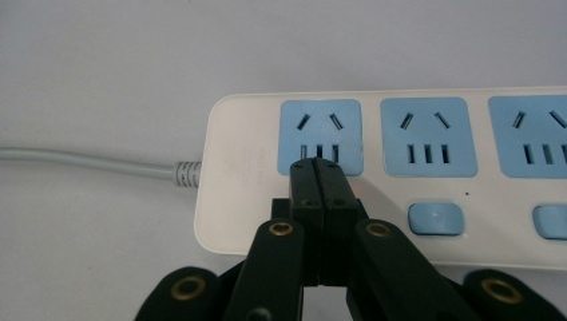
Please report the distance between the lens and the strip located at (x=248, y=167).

4.6in

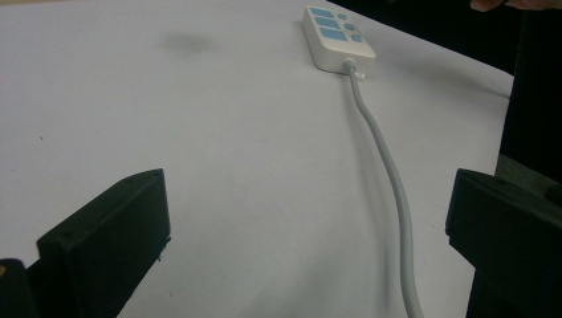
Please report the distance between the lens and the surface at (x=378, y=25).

21.8in

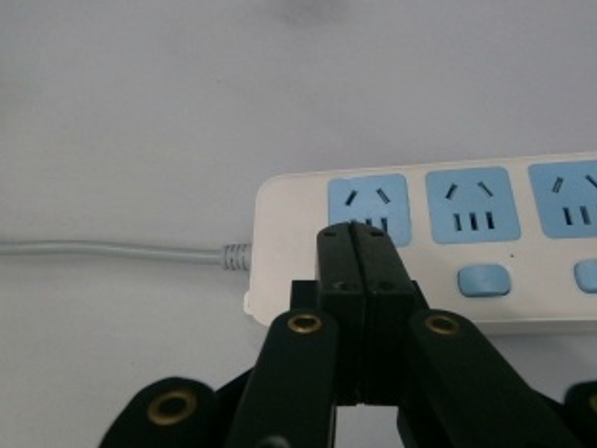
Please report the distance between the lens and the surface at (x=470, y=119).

8.4in

